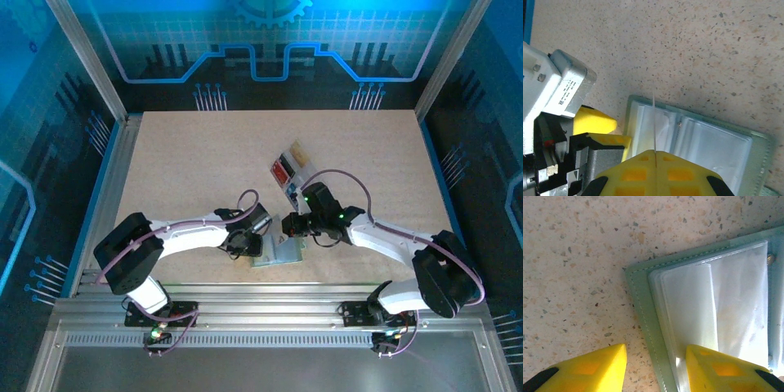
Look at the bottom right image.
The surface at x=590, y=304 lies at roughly 0.09 meters from the camera.
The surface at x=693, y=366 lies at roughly 0.08 meters from the camera.
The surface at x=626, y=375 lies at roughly 0.11 meters from the camera.
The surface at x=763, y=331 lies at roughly 0.11 meters from the camera.
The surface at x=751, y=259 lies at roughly 0.09 meters from the camera.
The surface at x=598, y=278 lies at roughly 0.09 meters from the camera.
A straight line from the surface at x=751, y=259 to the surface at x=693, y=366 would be 0.07 meters long.
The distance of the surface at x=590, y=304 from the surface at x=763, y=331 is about 0.11 meters.
